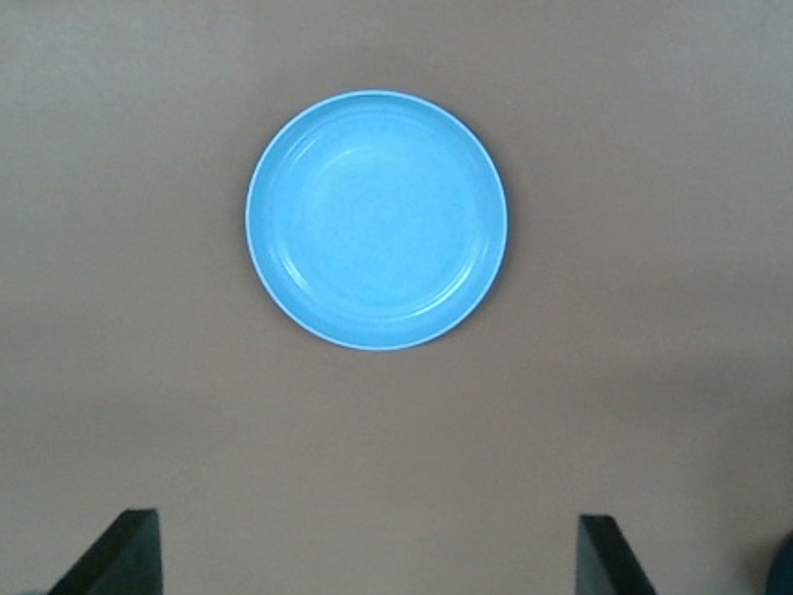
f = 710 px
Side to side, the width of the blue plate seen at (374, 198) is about 20.0 centimeters.
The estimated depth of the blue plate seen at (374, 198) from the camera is 55.6 centimeters.
